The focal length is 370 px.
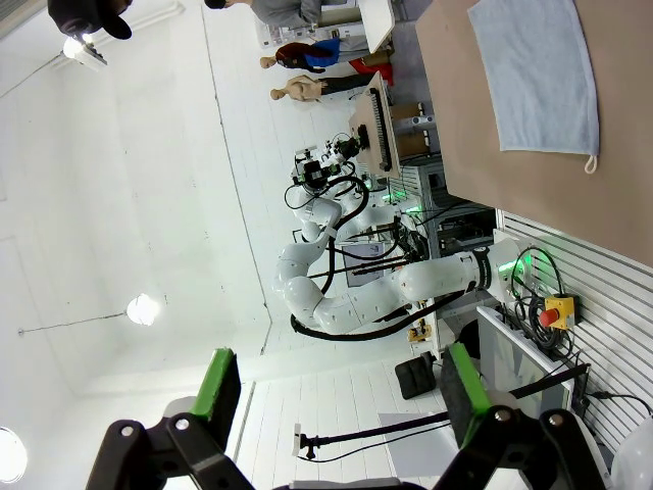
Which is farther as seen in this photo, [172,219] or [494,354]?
[172,219]

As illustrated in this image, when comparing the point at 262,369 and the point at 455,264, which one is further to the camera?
the point at 262,369

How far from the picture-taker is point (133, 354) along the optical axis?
514.7 centimetres

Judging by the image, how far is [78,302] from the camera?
463.5 centimetres

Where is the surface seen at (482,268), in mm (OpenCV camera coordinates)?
(448, 52, 1016)

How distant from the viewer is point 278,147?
4.835 m

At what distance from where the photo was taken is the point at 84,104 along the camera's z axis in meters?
4.364

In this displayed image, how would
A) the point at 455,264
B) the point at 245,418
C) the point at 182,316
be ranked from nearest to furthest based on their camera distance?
the point at 455,264 → the point at 245,418 → the point at 182,316

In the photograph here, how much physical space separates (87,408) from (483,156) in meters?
5.198

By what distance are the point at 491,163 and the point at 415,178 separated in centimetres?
123.7

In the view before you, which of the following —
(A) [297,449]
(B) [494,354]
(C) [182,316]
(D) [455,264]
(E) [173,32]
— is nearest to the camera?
(A) [297,449]

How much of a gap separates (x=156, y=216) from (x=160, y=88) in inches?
72.71

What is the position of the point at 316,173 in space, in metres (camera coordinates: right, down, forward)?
(-0.039, -0.264, 1.232)

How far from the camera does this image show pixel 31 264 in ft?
12.637

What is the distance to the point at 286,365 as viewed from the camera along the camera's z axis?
432.2cm

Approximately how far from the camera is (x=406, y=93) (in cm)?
450.3

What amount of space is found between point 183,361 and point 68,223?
2.768m

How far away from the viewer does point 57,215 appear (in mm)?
4453

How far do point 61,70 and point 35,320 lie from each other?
377.1 cm

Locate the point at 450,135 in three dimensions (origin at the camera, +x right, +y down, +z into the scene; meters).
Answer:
(0.372, -0.353, 1.050)

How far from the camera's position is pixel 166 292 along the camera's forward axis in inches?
206.79

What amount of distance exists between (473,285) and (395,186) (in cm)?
157.2

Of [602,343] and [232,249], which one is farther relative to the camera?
[232,249]
